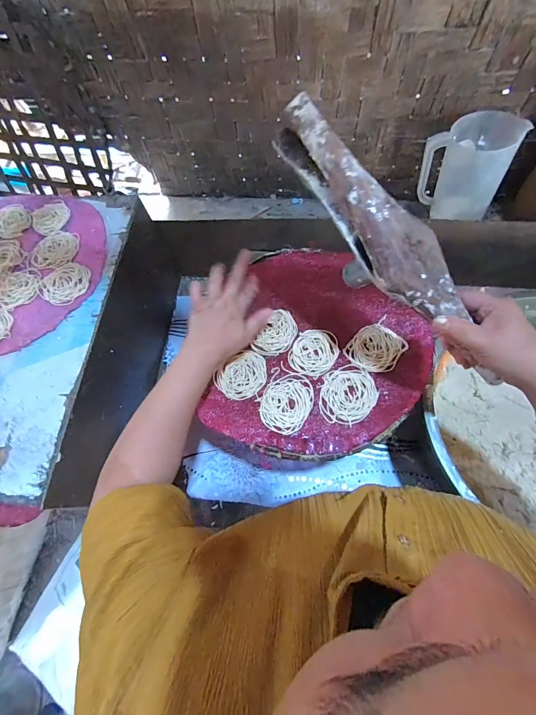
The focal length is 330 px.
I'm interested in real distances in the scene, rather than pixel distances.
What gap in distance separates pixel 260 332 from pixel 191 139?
469 millimetres

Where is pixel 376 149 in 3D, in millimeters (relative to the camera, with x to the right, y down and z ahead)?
(213, -406, 643)

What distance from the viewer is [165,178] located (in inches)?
30.61

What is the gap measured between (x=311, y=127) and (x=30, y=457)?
0.500 m

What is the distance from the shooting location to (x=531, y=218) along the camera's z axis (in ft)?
2.135

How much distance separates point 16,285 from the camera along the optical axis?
1.760 ft

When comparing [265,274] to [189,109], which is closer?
[265,274]

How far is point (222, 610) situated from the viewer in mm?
227

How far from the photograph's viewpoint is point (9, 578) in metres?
1.148

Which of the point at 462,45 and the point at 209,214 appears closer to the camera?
the point at 462,45

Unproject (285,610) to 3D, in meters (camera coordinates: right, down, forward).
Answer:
(0.012, 0.176, 0.229)

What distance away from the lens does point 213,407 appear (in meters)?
0.462

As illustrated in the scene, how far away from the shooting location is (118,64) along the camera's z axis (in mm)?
571

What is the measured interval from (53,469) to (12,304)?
28.0 cm

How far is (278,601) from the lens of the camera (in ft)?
0.772

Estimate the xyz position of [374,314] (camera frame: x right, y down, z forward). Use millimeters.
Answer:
(163, -66, 501)

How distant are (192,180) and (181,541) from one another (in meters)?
0.760

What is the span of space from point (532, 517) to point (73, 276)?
0.813 meters

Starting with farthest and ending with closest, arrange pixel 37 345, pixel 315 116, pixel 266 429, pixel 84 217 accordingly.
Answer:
pixel 84 217 > pixel 37 345 > pixel 266 429 > pixel 315 116

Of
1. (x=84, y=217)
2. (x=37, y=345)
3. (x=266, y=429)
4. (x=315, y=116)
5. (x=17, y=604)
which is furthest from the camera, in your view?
(x=17, y=604)

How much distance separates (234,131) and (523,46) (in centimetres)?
46.8

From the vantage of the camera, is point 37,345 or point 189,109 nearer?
point 37,345

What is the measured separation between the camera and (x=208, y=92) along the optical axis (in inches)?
23.04
